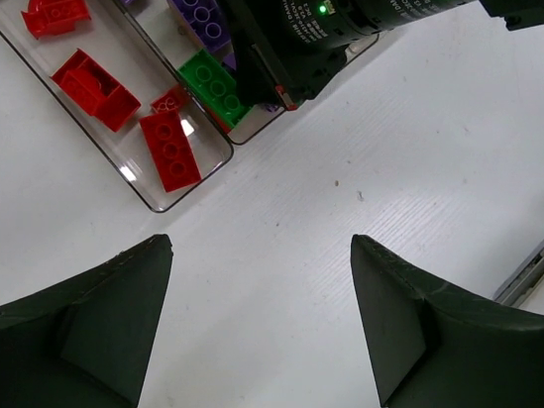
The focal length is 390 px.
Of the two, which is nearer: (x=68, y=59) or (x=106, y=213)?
(x=68, y=59)

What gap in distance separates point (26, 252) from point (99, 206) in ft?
0.226

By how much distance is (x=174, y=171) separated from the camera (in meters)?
0.323

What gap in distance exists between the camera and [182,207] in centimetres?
34.7

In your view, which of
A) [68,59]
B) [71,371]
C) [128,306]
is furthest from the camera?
[68,59]

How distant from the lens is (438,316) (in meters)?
0.073

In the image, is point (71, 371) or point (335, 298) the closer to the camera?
point (71, 371)

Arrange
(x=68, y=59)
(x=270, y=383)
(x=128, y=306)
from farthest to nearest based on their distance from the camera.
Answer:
(x=270, y=383) > (x=68, y=59) > (x=128, y=306)

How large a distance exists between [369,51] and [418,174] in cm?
13.4

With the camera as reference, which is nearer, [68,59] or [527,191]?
[68,59]

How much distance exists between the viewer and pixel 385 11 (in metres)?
0.177

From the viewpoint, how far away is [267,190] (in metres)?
0.363

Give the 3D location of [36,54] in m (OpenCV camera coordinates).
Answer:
(-0.197, -0.124, 0.320)

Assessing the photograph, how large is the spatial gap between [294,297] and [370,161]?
152mm

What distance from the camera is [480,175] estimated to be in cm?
41.0

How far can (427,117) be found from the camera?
396mm

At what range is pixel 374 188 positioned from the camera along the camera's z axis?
0.385 meters

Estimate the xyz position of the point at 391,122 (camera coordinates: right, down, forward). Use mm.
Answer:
(121, -82, 388)

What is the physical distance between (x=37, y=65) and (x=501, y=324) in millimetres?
373

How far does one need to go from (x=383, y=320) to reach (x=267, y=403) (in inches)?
12.01

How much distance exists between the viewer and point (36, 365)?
6.8 cm

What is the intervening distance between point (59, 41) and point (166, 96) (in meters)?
0.099

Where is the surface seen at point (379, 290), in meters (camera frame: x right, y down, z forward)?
(0.031, 0.025, 0.111)
